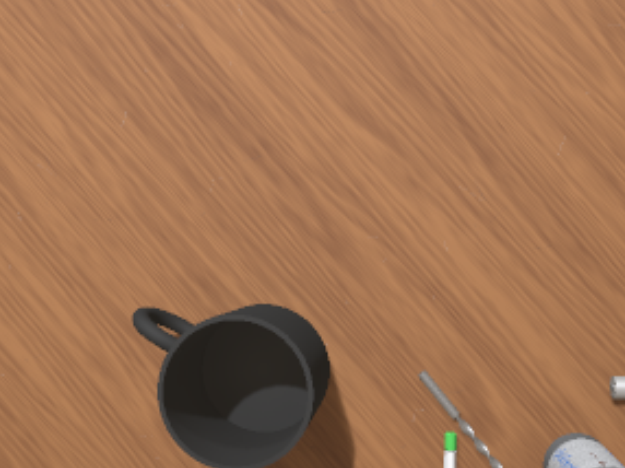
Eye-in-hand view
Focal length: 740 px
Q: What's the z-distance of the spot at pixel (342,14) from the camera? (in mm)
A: 485 mm
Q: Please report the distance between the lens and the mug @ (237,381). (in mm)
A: 485 mm
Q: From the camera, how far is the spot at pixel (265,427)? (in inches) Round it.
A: 19 in
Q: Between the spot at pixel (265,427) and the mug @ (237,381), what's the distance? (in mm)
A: 35 mm
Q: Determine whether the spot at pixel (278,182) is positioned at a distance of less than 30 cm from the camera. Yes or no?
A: no
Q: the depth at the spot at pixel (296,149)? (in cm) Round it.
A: 49 cm
